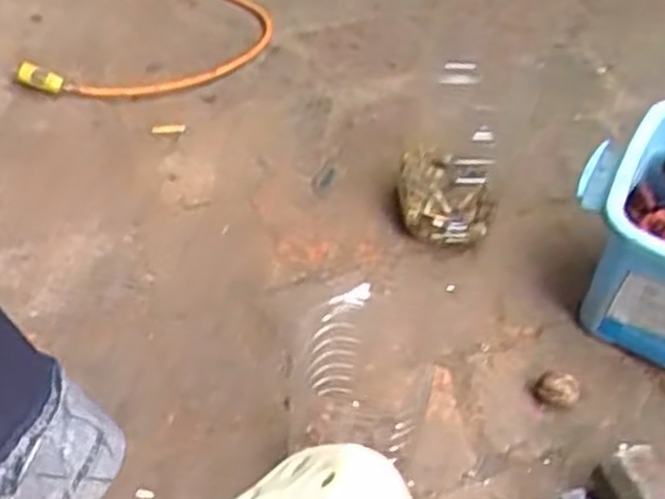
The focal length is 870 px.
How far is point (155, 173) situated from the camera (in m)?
0.893

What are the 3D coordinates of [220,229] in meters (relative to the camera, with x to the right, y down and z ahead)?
(-0.107, -0.019, 0.837)

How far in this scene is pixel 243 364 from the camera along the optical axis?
750 mm

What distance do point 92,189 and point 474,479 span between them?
45.7 cm

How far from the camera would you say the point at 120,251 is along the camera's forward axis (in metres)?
0.821

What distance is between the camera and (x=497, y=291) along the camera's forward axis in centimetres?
80.7

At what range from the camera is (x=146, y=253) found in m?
0.826

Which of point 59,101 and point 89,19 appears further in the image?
point 89,19

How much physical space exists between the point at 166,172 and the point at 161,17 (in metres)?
0.262

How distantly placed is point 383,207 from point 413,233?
5.9 cm

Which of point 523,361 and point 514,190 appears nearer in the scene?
point 523,361

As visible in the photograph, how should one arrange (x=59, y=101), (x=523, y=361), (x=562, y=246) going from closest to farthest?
1. (x=523, y=361)
2. (x=562, y=246)
3. (x=59, y=101)

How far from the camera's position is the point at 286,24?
1058 millimetres

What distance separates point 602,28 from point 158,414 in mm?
692

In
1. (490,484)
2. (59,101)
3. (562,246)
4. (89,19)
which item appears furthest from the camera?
(89,19)

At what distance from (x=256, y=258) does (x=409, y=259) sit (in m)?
0.144

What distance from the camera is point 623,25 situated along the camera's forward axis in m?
1.017

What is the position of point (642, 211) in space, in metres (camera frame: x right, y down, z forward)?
(0.266, -0.033, 0.738)

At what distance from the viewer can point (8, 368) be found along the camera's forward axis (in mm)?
446

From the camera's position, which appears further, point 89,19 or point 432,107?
point 89,19

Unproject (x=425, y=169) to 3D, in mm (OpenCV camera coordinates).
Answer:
(89, -76, 827)

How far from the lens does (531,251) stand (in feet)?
2.829

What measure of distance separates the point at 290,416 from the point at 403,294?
6.50 inches
